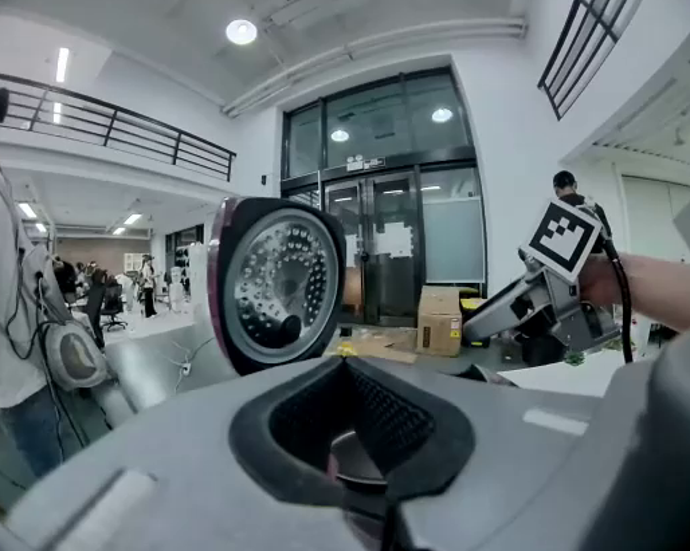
* **distance camera to the lid at (278, 284) (metres):** 0.3
* **the spot at (391, 129) or the spot at (266, 142) nearer camera:** spot at (391, 129)
* **estimated depth of the spot at (459, 275) (metres):** 2.8
* **the spot at (363, 272) depth (from camera) (metres):** 3.3
* **range to the spot at (226, 93) (metres):** 3.0
* **depth reading for the spot at (466, 188) (metres):** 2.6
* **camera-to-spot at (212, 110) distance (metres):** 3.0
